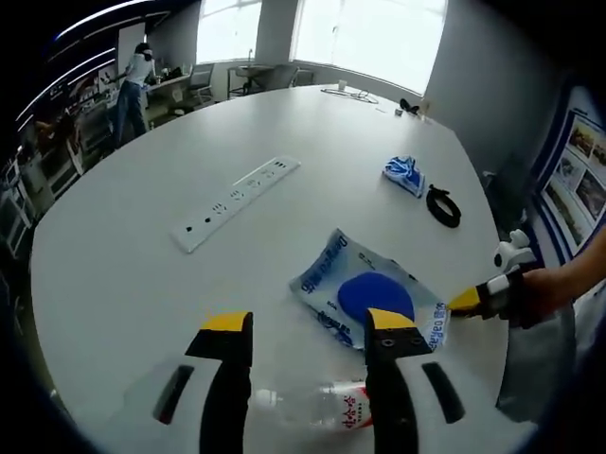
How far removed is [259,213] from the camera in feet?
1.015

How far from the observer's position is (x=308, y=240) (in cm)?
28.7

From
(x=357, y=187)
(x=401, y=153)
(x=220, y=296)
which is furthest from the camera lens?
(x=401, y=153)

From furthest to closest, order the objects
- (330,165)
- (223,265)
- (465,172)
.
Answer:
1. (465,172)
2. (330,165)
3. (223,265)

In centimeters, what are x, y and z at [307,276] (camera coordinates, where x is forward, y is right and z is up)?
(22.7, -0.2, -6.1)

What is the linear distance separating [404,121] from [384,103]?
44.4cm

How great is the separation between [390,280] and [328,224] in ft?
0.421

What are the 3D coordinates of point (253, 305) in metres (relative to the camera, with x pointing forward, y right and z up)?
(0.212, -0.065, -0.093)

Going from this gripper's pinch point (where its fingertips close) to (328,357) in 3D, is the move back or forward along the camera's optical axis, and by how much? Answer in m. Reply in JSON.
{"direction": "forward", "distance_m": 0.057}

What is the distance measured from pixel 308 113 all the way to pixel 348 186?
0.484 meters

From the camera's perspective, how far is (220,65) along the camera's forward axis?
7.972 ft

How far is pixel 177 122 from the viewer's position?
0.557 m

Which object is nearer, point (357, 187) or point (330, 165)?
point (357, 187)

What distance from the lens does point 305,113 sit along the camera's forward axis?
0.690 m

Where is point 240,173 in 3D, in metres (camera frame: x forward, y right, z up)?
(0.374, -0.136, 0.102)

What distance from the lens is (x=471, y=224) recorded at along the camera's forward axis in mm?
385

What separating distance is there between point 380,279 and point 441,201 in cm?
32.0

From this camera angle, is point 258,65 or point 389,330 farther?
point 258,65

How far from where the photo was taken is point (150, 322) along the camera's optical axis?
0.539ft

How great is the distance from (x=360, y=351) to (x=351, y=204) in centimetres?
24.5

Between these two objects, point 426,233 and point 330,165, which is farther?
point 330,165

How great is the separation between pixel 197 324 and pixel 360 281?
20.6 centimetres

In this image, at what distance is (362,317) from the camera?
0.690 ft

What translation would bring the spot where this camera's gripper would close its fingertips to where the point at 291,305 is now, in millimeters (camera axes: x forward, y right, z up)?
(94, -18, -44)

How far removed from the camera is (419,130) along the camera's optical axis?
894mm

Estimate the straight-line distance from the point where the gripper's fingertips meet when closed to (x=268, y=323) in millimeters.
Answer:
106

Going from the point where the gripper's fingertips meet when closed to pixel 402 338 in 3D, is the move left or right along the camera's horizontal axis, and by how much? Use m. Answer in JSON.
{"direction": "right", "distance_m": 0.045}
